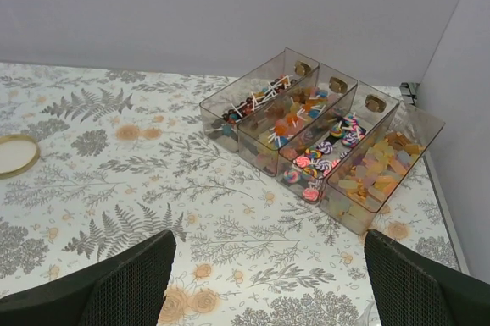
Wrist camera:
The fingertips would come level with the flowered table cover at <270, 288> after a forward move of 94 mm.
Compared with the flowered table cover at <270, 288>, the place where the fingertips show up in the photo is higher.
